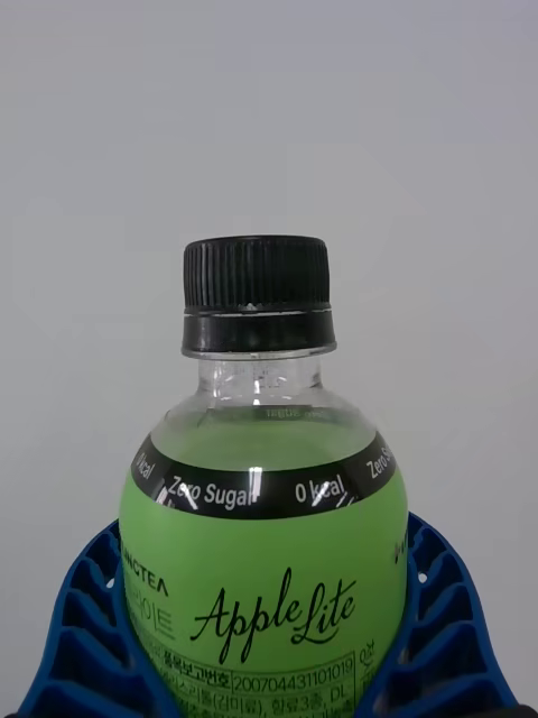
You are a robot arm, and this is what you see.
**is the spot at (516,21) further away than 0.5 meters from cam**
no

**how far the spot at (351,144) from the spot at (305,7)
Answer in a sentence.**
They're about 0.092 meters apart.

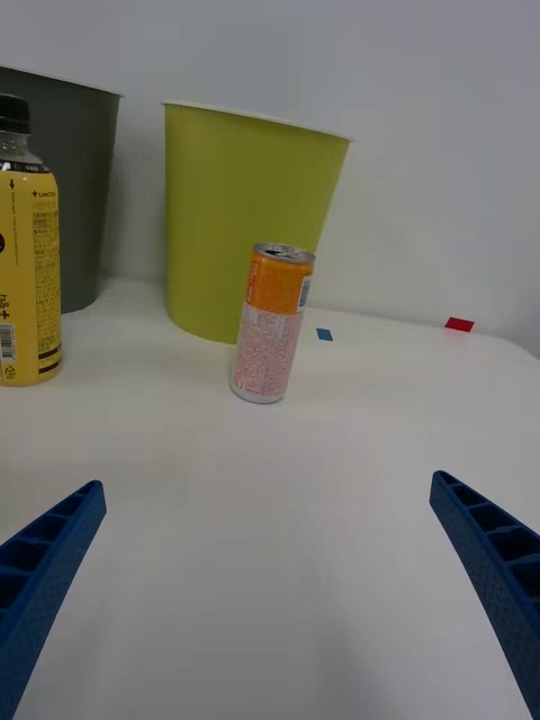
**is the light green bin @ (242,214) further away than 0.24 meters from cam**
yes

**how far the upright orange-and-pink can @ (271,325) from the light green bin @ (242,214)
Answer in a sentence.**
They're about 0.136 meters apart.

